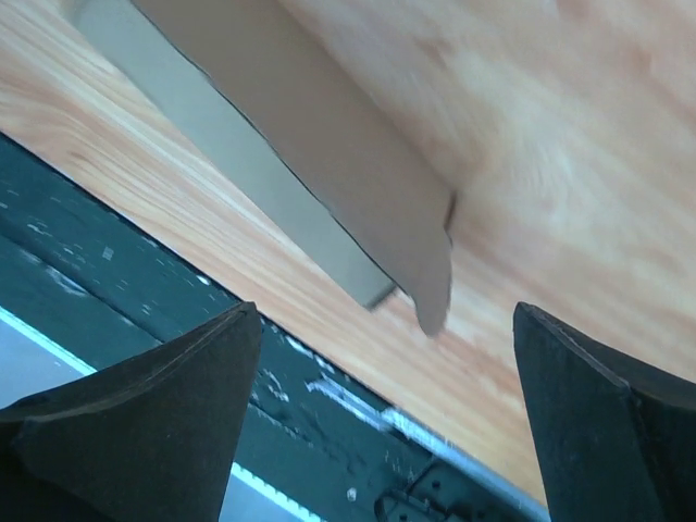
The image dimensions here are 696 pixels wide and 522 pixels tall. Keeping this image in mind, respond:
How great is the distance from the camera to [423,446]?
33.2 cm

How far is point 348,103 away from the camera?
0.852 feet

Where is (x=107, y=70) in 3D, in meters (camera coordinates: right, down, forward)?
(-0.149, -0.119, 0.300)

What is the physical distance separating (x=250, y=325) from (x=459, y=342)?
19.5 centimetres

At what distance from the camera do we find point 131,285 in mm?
340

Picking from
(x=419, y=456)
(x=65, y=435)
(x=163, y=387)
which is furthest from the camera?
(x=419, y=456)

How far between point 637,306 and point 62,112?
385 millimetres

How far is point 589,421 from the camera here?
3.47 inches

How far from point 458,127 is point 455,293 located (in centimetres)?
10.2

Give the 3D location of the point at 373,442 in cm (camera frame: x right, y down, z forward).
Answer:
(1.9, 13.1, 33.8)

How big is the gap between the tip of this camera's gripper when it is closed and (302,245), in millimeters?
63

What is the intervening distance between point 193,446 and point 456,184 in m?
0.22

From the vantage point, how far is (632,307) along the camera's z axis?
0.27 m

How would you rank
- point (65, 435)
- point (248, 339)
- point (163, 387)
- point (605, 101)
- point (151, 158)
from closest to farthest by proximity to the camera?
point (65, 435) → point (163, 387) → point (248, 339) → point (605, 101) → point (151, 158)

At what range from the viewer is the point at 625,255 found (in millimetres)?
264

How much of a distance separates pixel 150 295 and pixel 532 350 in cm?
28.6

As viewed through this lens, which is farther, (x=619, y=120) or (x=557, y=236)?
(x=557, y=236)

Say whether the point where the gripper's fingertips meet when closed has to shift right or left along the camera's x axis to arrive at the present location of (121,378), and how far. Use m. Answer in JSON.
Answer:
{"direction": "left", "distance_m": 0.048}

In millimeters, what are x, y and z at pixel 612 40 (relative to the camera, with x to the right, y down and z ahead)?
(141, -117, 234)

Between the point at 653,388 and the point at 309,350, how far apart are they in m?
0.27

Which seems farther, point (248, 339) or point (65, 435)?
point (248, 339)

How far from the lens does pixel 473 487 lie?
330mm

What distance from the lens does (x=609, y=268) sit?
269 mm

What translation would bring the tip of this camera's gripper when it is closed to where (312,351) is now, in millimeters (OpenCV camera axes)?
(-31, 46, 180)

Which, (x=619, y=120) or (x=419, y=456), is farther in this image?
(x=419, y=456)

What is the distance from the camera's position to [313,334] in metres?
0.32

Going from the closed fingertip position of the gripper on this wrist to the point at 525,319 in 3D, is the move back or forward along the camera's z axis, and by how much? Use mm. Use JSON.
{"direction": "back", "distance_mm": 19}
